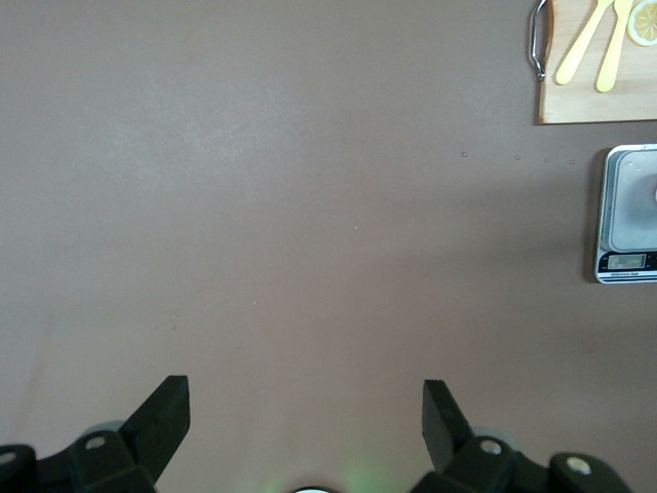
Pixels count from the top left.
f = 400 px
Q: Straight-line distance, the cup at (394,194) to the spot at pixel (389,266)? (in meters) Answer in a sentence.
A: I can't see the cup here.
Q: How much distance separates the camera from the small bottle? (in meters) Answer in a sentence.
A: I don't see the small bottle anywhere in the frame.
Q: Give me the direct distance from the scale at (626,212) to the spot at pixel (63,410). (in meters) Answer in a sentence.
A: It comes to 0.946 m.
